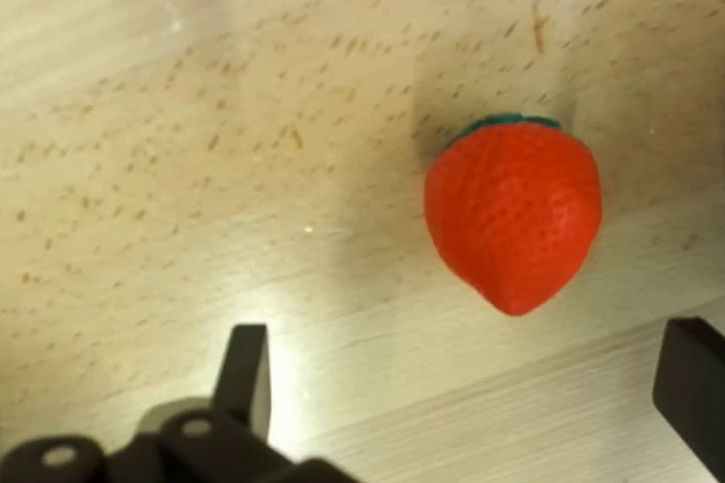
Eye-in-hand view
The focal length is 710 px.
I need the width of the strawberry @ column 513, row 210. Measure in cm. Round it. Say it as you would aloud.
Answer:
four centimetres
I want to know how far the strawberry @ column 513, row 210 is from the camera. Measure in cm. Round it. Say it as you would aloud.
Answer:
sixteen centimetres
